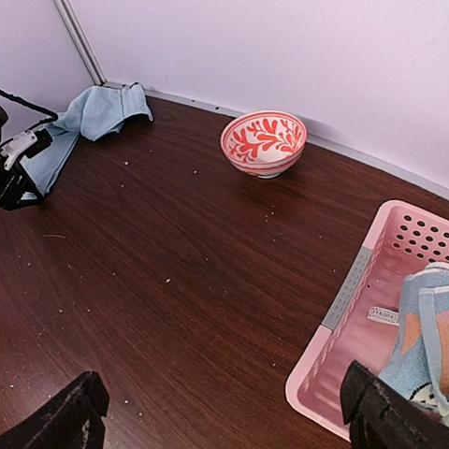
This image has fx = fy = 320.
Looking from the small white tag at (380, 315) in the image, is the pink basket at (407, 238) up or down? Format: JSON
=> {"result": "up"}
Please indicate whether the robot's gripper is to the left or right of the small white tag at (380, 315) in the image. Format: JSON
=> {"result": "left"}
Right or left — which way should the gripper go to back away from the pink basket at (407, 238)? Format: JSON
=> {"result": "left"}
